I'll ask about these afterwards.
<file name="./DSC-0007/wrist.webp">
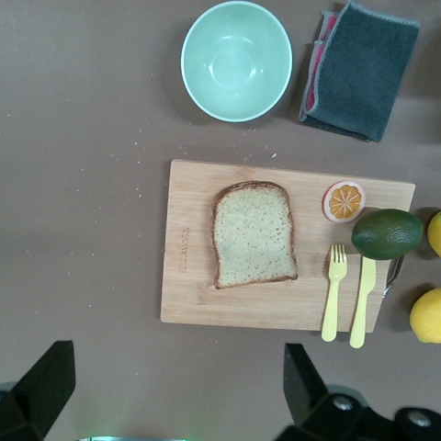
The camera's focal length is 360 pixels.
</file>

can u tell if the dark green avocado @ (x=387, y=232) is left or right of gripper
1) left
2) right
2) right
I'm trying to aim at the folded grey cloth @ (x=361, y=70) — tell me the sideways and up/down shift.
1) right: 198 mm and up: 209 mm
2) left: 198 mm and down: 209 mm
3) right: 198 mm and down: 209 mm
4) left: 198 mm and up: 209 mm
1) right: 198 mm and up: 209 mm
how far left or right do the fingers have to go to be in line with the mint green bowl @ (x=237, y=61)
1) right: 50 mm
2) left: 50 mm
1) right: 50 mm
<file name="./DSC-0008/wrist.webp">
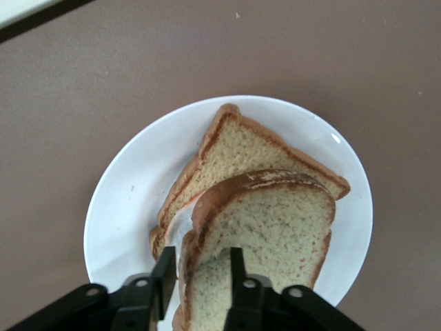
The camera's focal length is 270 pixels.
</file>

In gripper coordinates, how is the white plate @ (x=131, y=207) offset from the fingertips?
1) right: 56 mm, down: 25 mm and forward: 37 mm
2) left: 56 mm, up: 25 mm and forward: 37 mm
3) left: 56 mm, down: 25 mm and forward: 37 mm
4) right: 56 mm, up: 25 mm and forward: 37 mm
2) left: 56 mm, up: 25 mm and forward: 37 mm
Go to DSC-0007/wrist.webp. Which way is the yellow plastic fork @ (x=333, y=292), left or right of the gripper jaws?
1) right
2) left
1) right
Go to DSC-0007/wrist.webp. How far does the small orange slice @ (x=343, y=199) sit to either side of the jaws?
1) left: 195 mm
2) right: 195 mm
2) right: 195 mm
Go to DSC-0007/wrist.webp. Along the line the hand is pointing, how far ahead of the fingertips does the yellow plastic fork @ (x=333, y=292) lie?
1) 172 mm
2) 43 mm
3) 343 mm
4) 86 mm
3) 343 mm
